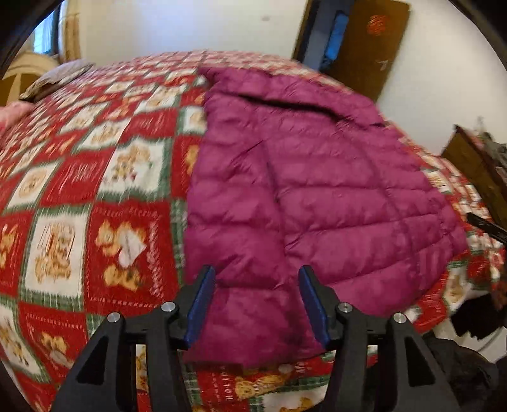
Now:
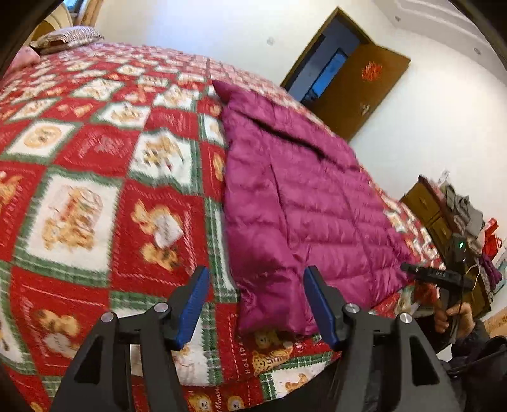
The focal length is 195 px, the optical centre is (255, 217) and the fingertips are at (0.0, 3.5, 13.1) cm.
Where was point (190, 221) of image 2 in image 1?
[156, 232]
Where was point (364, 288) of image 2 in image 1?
[401, 278]
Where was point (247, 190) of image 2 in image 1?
[216, 179]
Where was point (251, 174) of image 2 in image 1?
[226, 157]
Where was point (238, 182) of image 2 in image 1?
[206, 171]
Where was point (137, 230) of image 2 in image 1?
[99, 254]
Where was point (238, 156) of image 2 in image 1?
[211, 140]
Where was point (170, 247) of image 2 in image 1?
[133, 266]
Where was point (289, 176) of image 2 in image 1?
[284, 149]
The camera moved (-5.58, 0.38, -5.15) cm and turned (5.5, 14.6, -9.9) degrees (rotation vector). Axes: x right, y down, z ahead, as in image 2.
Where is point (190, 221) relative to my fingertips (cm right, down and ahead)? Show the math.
Match in image 1: (156, 232)
Lens distortion: too large to triangulate
Depth ≈ 16.4 cm
Right of the camera ≈ -5.7 cm
Down from the camera ≈ 0.3 cm
Offset = (right, down, depth) − fingertips = (-5.7, 0.3, 16.4) − (0.0, 3.5, 13.1) = (-5.7, -3.2, 3.3) cm
Would the fingertips close on that exact spot? no
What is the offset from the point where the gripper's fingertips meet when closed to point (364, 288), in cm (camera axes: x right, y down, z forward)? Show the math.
Match in image 1: (401, 278)
Lens distortion: too large to triangulate
Depth ≈ 21.9 cm
Right of the camera ≈ 14.5 cm
Down from the camera ≈ 9.4 cm
Offset = (right, down, depth) − fingertips = (14.5, 9.4, 21.9) − (0.0, 3.5, 13.1) = (14.5, 5.9, 8.8) cm
Would the fingertips close on that exact spot? no
